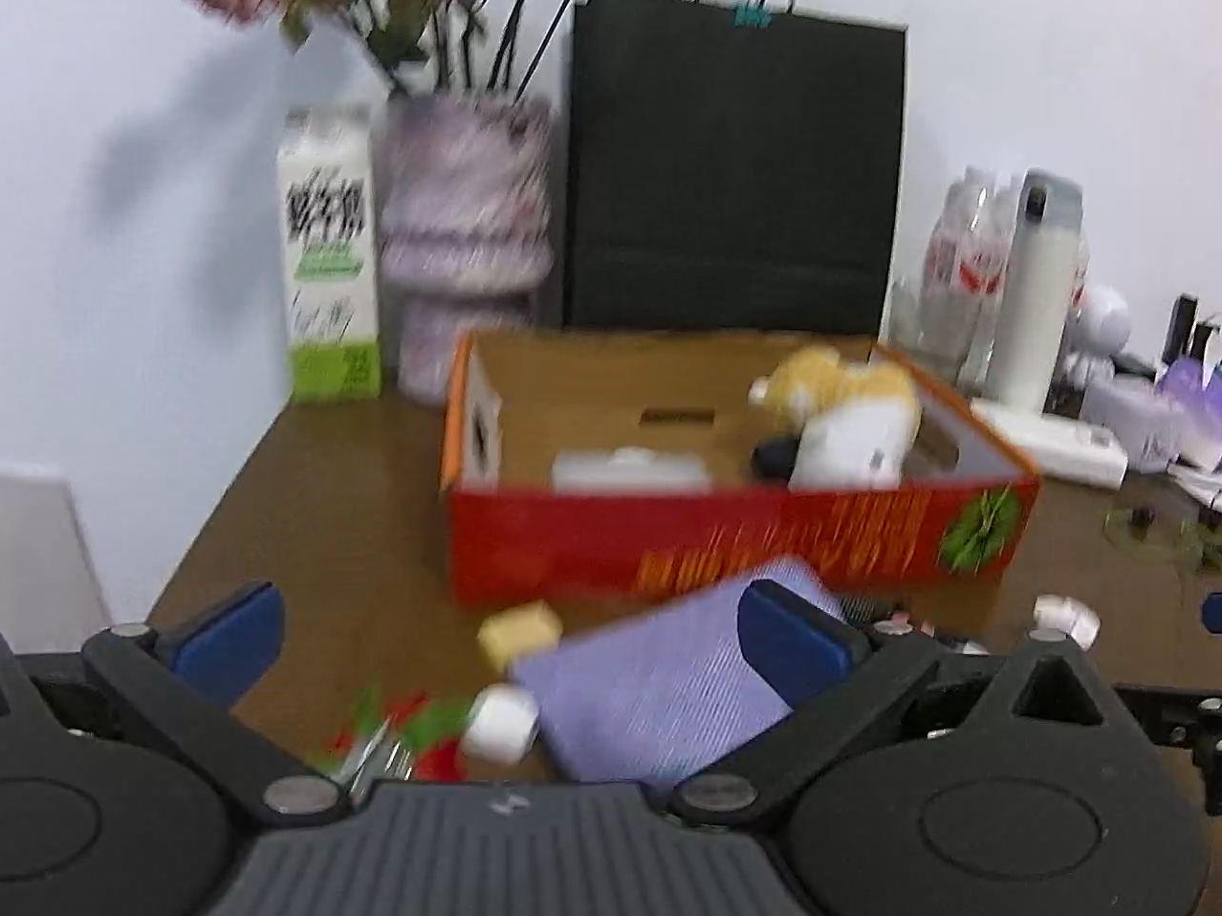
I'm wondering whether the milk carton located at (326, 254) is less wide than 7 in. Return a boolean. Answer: True
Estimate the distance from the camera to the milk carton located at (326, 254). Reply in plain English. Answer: Estimated at 20.9 in.
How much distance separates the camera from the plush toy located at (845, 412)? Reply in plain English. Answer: I'd say 14.7 in.
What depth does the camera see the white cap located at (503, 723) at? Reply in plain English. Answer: The depth is 10.2 in.
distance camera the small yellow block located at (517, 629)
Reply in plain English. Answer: The camera is 12.2 in from the small yellow block located at (517, 629).
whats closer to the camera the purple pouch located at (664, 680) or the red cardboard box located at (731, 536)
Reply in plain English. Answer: the purple pouch
